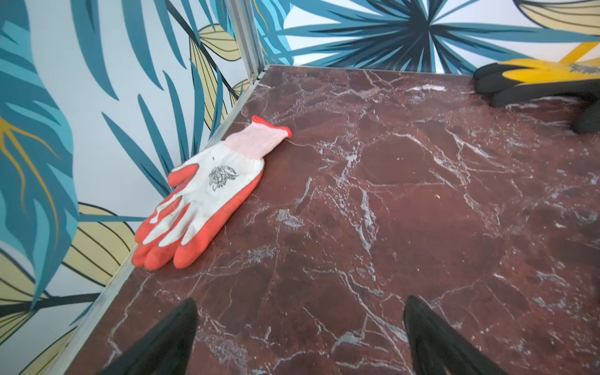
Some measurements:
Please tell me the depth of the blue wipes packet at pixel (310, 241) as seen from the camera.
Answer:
I can't see the blue wipes packet here.
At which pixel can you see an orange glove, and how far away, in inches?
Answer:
(208, 191), 9.7 in
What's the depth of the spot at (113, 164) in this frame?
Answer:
about 9.8 in
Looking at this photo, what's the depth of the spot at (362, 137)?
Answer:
about 11.2 in
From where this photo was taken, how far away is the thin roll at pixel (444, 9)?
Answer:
I can't answer that: there isn't a thin roll in the photo.
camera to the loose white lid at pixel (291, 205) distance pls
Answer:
No loose white lid in view, so I can't say.
